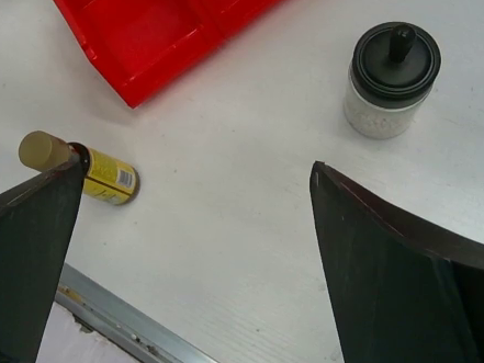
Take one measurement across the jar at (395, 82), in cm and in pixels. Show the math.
Physical size ~ 5.8 cm
Opposite edges: (352, 64), (426, 96)
Apparent size = sqrt((426 - 352)**2 + (96 - 64)**2) = 81 px
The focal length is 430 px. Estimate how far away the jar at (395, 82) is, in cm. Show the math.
Depth = focal length * physical size / apparent size = 430 * 5.8 / 81 = 30.8 cm
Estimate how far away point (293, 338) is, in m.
0.371
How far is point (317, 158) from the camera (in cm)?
41.4
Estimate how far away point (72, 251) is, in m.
0.442
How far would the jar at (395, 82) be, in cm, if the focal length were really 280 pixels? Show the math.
Depth = focal length * physical size / apparent size = 280 * 5.8 / 81 = 20.0 cm
